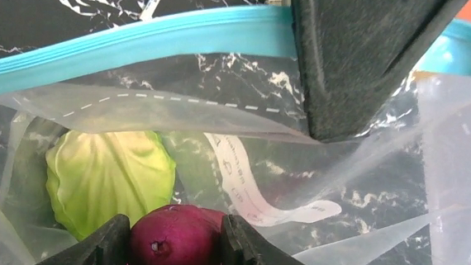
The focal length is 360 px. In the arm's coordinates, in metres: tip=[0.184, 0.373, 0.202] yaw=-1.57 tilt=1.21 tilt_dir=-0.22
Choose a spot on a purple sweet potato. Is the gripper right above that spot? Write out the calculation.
Purple sweet potato: pixel (175, 234)
Spot straight below the gripper: (174, 220)
Error right in the picture: about -0.005 m
Error up in the picture: about -0.007 m
Picture right, in the arm's axes = (cos(yaw), sin(yaw)) = (cos(-1.57), sin(-1.57)) = (0.001, -1.000)
Picture up, in the arm's axes = (-sin(yaw), cos(yaw)) = (1.000, 0.001)
Move = error right * picture right + error up * picture up = -0.005 * (0.001, -1.000) + (-0.007) * (1.000, 0.001) = (-0.007, 0.005) m
Goal = tip + move = (0.184, 0.373) + (-0.007, 0.005) = (0.177, 0.378) m
Length of the move = sqrt((-0.007)^2 + 0.005^2) = 0.009 m
Lined up (within 0.02 m)? 0.009 < 0.02, so yes
